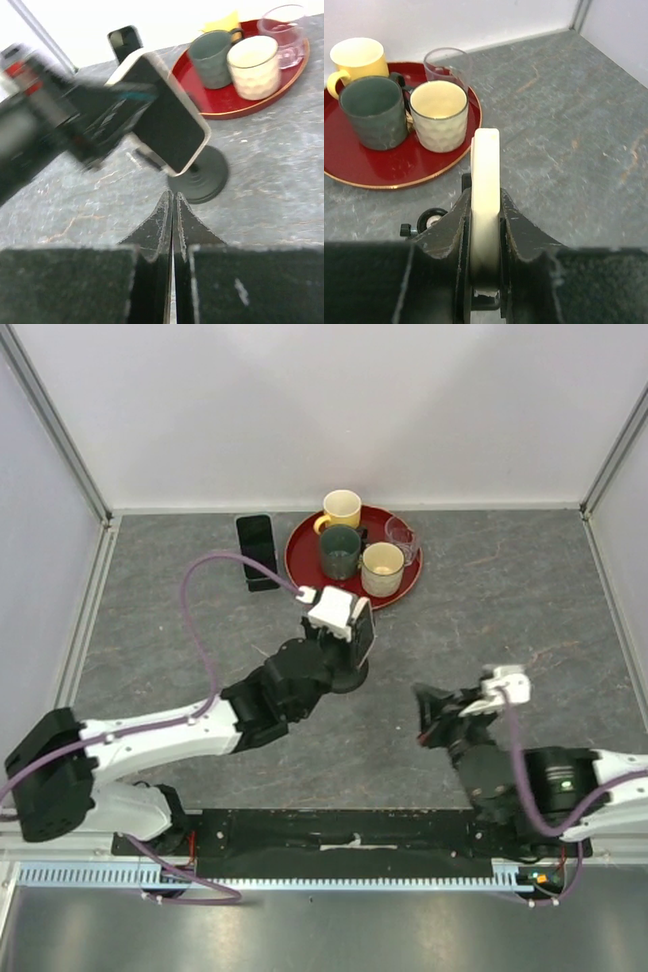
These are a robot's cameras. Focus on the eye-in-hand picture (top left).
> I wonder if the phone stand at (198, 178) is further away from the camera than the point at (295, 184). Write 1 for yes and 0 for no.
1
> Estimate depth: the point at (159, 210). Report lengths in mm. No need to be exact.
116 millimetres
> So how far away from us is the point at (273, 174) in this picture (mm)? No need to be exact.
412 millimetres
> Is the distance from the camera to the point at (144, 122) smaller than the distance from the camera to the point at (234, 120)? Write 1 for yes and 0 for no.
1
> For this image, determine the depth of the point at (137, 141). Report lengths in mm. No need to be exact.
280 millimetres
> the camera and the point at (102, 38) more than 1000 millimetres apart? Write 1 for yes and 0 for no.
0
